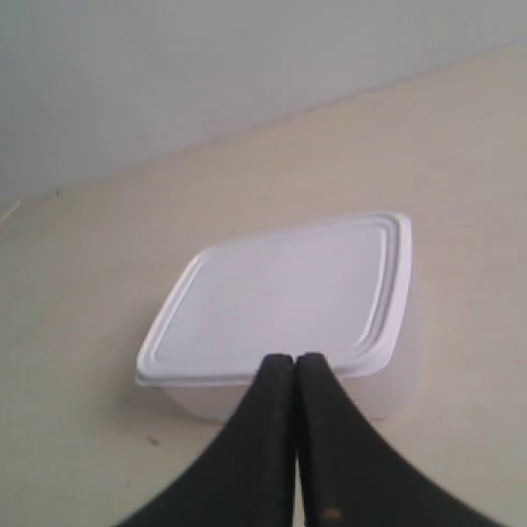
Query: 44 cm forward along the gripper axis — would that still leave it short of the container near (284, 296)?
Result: no
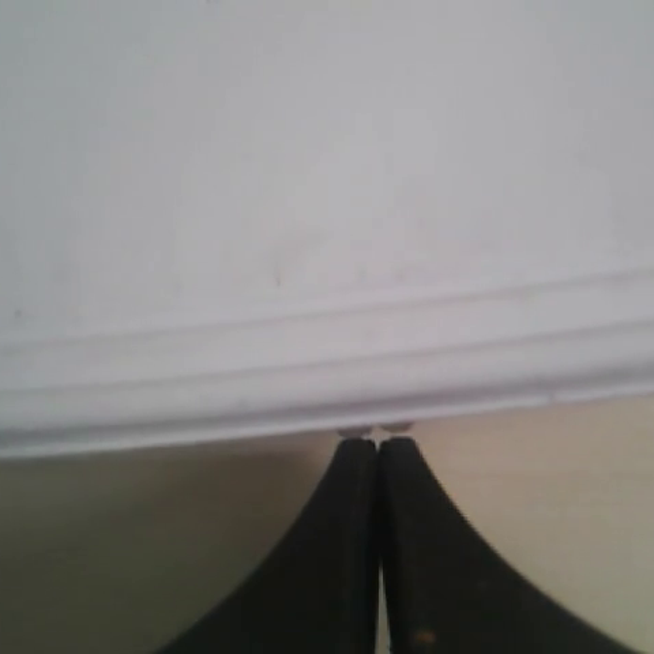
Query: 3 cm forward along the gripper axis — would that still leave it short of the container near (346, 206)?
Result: yes
